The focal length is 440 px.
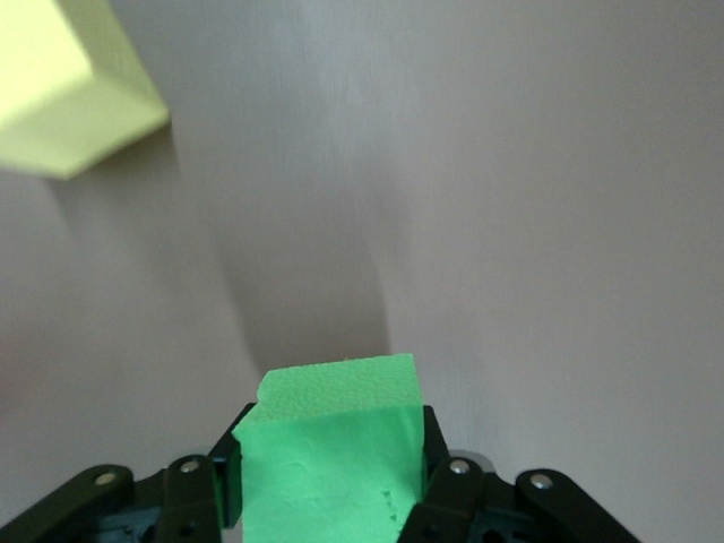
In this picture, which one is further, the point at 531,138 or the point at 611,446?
the point at 611,446

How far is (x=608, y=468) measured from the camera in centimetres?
23.8

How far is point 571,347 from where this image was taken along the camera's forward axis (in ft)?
0.753

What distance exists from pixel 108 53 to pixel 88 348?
142mm

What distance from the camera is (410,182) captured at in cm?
21.7

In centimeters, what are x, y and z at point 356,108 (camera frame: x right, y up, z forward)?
(-0.4, 8.2, 21.3)

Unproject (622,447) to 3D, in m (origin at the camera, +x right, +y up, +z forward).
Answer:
(0.140, -0.093, 0.237)

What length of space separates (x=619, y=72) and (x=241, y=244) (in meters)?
0.205

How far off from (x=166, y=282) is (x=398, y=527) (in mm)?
161

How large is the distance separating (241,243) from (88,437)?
132 mm

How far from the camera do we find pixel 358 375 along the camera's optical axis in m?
0.151

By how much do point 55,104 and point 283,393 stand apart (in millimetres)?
135

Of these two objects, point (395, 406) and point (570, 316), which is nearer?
point (395, 406)

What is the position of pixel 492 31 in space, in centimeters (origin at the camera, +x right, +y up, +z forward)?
(6.1, 11.8, 21.0)

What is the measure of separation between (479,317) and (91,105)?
7.74 inches

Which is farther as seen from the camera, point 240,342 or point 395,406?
point 240,342

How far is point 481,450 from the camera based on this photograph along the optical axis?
0.235 meters

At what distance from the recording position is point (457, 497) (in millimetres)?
93

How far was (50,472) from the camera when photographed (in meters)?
0.231

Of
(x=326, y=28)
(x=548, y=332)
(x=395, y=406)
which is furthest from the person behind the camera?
(x=548, y=332)

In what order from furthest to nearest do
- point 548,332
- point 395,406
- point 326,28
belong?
point 548,332 > point 326,28 > point 395,406

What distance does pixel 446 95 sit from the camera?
21.3cm

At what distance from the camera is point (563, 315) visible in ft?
0.745
